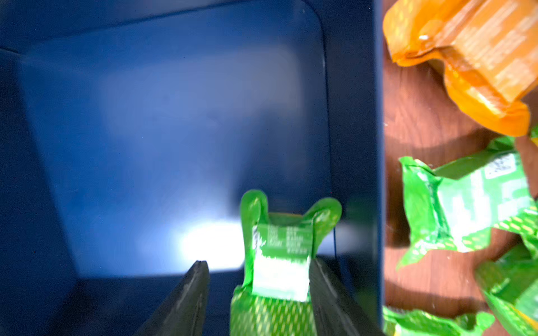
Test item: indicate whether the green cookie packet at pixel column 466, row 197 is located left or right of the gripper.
My answer: right.
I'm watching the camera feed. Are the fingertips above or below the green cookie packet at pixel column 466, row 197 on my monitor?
The fingertips appear below the green cookie packet at pixel column 466, row 197 in the picture.
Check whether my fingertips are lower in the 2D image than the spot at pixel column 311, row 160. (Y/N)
Y.
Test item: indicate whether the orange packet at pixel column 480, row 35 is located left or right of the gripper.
My answer: right.
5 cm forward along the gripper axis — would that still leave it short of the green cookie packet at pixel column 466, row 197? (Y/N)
N
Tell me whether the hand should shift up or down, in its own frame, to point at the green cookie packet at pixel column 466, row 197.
Move the gripper up.
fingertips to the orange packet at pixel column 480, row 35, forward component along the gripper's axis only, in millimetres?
41 mm or so.
